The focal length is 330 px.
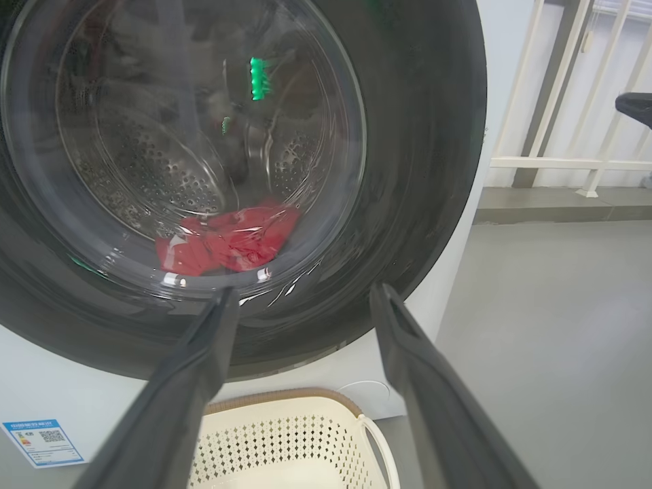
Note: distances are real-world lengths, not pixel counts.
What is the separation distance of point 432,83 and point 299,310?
25.0 centimetres

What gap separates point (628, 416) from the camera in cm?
63.0

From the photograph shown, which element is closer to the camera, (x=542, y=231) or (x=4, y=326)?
(x=4, y=326)

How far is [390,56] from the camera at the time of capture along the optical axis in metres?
0.262

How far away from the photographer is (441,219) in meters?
0.322

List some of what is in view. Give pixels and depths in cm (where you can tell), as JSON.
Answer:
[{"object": "drum", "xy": [166, 170]}, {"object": "clothes", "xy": [227, 239], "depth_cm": 41.0}]

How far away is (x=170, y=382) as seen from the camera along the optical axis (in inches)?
2.73

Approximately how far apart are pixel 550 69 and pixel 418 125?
5.428 feet

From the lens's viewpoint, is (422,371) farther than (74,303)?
No

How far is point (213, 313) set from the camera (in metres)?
0.090

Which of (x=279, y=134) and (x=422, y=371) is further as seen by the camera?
(x=279, y=134)

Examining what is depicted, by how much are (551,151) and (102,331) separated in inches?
78.83

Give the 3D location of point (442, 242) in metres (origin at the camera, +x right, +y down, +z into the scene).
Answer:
(0.115, -0.002, 0.331)

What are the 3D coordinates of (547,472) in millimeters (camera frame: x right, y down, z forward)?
(370, 380, 526)

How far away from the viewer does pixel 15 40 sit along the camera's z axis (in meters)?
0.233

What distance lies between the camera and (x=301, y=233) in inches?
15.50

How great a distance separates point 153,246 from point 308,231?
7.46 inches

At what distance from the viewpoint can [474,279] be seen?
105.0cm
